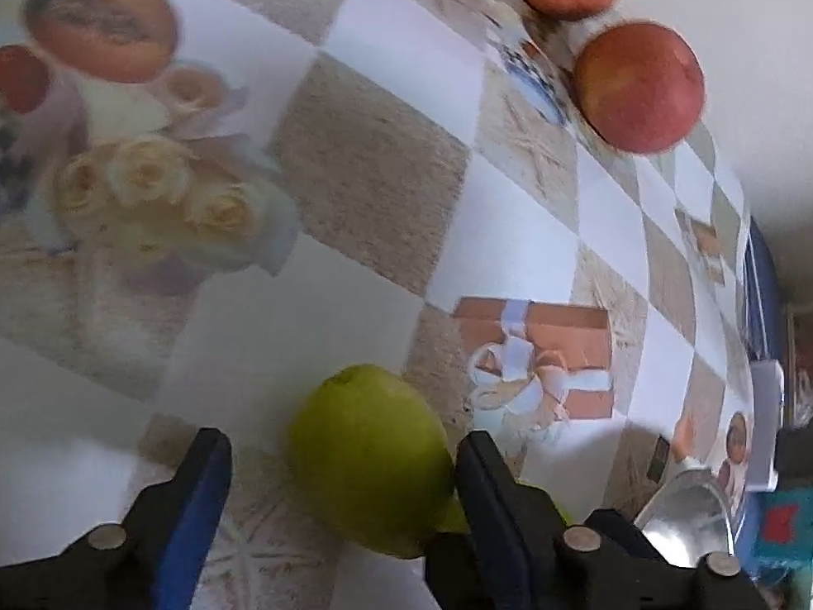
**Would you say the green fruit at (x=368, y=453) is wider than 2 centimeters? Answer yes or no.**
Yes.

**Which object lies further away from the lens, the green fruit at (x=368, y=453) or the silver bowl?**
The silver bowl.

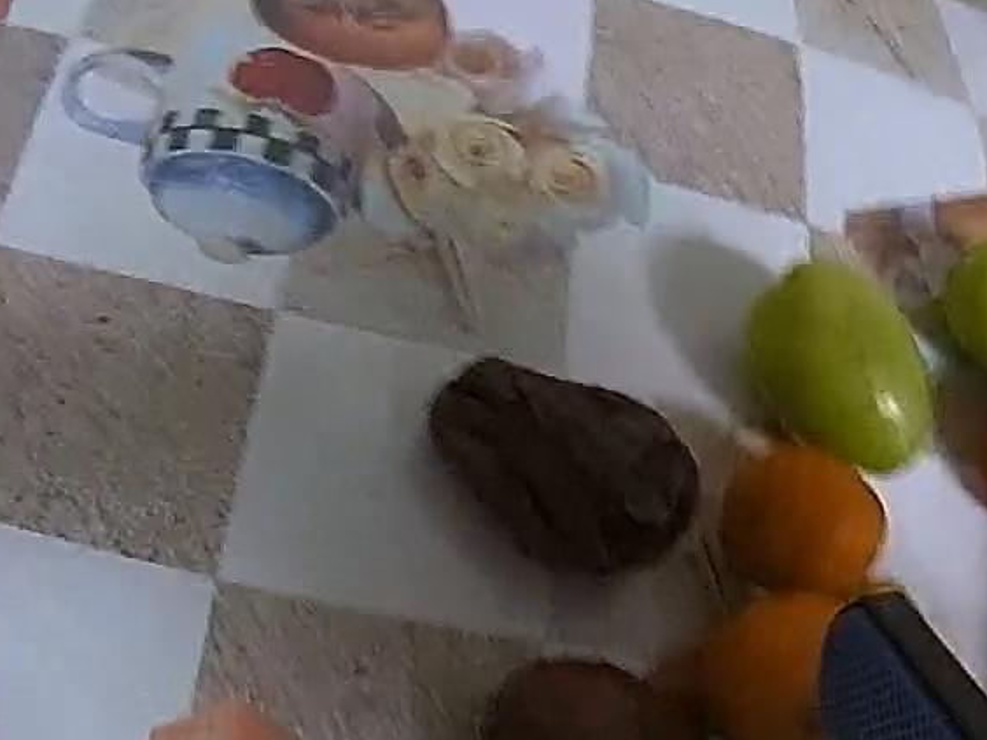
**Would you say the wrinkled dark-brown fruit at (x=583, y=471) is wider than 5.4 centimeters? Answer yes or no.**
No.

